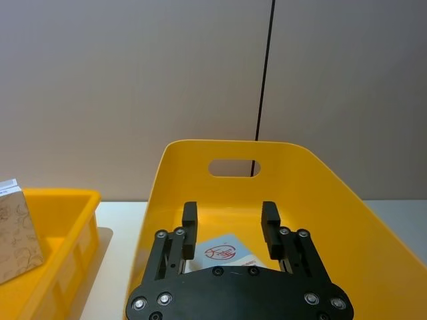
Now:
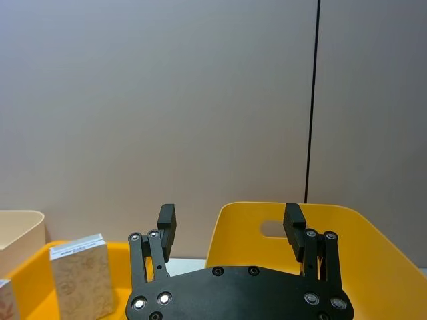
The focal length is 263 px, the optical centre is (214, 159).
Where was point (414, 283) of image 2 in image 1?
[357, 216]
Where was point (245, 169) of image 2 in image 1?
[193, 103]
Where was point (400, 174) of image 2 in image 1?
[351, 111]
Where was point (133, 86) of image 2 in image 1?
out of view
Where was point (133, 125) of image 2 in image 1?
[50, 42]
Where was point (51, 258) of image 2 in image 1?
out of view
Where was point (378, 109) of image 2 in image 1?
[340, 38]
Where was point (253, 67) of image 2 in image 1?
out of view
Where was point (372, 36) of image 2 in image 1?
out of view
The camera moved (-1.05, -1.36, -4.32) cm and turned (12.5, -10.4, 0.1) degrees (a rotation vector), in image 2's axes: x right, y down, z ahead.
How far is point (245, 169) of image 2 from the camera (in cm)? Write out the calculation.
Same point in image 1: (193, 103)
Lens distortion: small
Corrected for the turn = (193, 103) rotated by (-12.5, 10.4, -0.1) degrees = (241, 161)
Parallax in y = 161 - 169 = -8 px, too small to triangulate
Depth by eye ≈ 42.6 cm
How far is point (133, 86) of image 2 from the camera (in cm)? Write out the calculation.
Same point in image 1: out of view, so can't triangulate
Depth by eye ≈ 41.0 cm
